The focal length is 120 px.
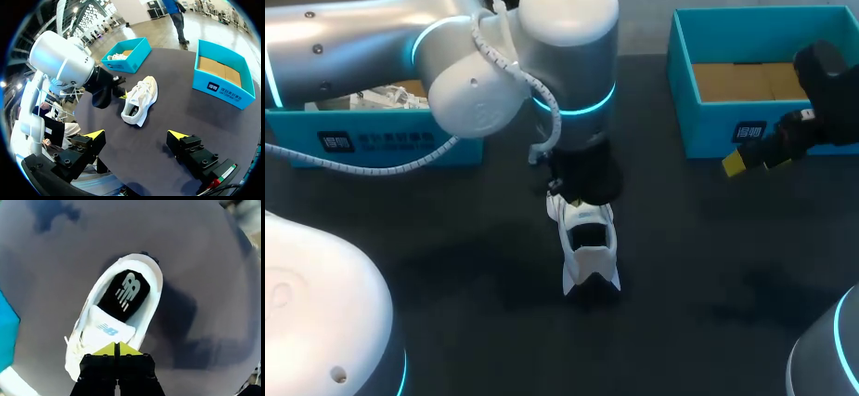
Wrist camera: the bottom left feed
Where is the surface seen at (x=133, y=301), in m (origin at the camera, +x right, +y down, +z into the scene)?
(0.005, 0.006, 0.196)

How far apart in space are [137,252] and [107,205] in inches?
5.45

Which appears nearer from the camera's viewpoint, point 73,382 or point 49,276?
point 49,276

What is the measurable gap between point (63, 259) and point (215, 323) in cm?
39.3

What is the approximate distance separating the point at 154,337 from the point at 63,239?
0.986ft

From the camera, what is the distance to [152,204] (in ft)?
0.70

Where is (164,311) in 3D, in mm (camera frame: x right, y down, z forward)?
(69, 28, 240)

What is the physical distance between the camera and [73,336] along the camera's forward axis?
14.3 cm

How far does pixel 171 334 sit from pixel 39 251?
0.38m

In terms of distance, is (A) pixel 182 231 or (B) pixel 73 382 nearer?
(A) pixel 182 231

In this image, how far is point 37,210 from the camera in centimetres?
20.8

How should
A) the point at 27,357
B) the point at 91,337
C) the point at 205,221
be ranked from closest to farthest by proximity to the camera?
the point at 91,337, the point at 205,221, the point at 27,357

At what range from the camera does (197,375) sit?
260 mm

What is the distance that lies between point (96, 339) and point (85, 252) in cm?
17.8

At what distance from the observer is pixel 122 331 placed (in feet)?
0.45

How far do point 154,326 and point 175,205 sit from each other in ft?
0.94

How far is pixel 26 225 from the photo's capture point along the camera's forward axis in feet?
0.70

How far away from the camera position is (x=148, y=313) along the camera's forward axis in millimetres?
154

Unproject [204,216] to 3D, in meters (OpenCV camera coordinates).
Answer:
(0.201, -0.208, 0.216)

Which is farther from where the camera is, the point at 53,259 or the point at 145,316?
the point at 53,259

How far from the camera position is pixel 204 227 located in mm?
220

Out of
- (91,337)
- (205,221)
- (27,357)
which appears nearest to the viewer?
(91,337)

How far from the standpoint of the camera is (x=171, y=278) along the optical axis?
9.19 inches
